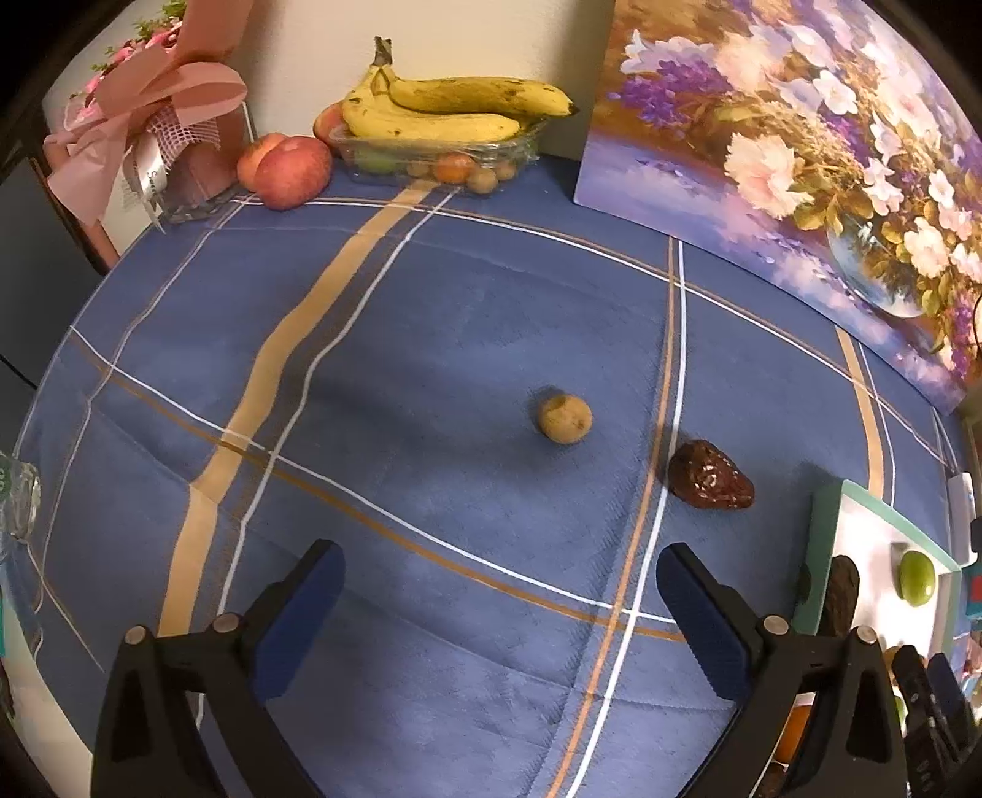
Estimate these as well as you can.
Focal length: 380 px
1. If the wrist turned the camera toward the dark wrinkled fruit located at (708, 476), would it be turning right or left?
a. left
b. right
b
2. Panning which way, right or left, would carry the dark wrinkled fruit located at (708, 476) out of view before it ever reaches the centre?
a. right
b. left
b
